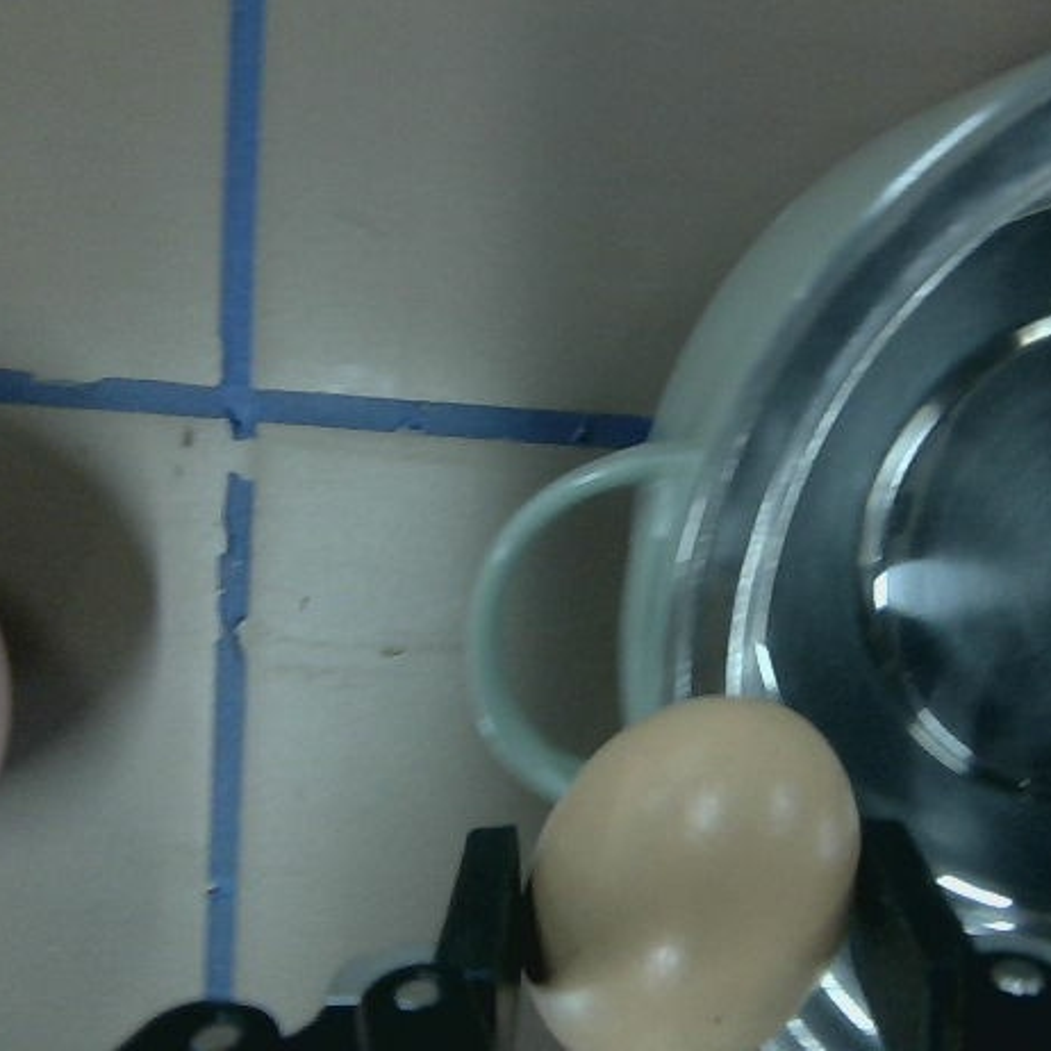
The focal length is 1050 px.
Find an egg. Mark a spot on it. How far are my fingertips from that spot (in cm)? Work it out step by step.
Where the fingertips would meet: at (681, 887), depth ≈ 16.0 cm
Egg: at (692, 870), depth ≈ 12.8 cm
Ahead = object depth - fingertip depth = 12.8 - 16.0 = -3.2 cm
Right of the fingertips ≈ -0.1 cm
Down from the fingertips ≈ -1.4 cm
Total distance = sqrt(ahead^2 + right^2 + down^2) = sqrt((-3.2)^2 + (-0.1)^2 + (-1.4)^2) = 3.5 cm
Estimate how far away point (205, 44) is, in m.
0.295
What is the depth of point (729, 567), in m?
0.203
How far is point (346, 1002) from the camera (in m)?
0.112
